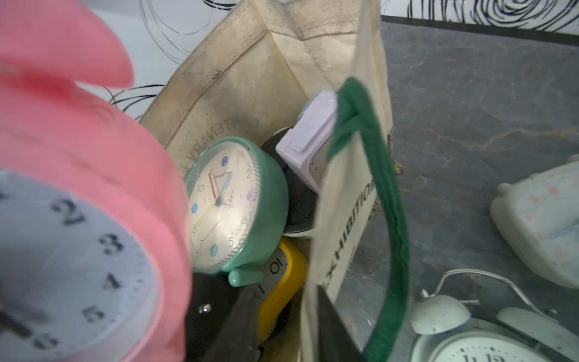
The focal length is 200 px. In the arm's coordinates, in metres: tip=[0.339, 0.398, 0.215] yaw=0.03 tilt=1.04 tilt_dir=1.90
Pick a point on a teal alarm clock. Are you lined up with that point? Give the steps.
Teal alarm clock: pixel (232, 203)
Where the gripper would land if lowered straight down: (356, 300)
Error right in the image: about -0.069 m
Error up in the image: about 0.069 m
Image right, in the arm's axes = (cos(yaw), sin(yaw)) = (cos(0.03), sin(0.03)) = (1.000, 0.030)
Image up, in the arm's axes = (-sin(yaw), cos(yaw)) = (-0.030, 1.000)
Move = error right * image right + error up * image up = -0.069 * (1.000, 0.030) + 0.069 * (-0.030, 1.000) = (-0.071, 0.067) m
New position = tip + move = (0.339, 0.398) + (-0.071, 0.067) = (0.268, 0.465) m
Distance to move = sqrt((-0.071)^2 + 0.067^2) = 0.098 m
Lined up (within 0.02 m)? 0.098 >= 0.02, so no
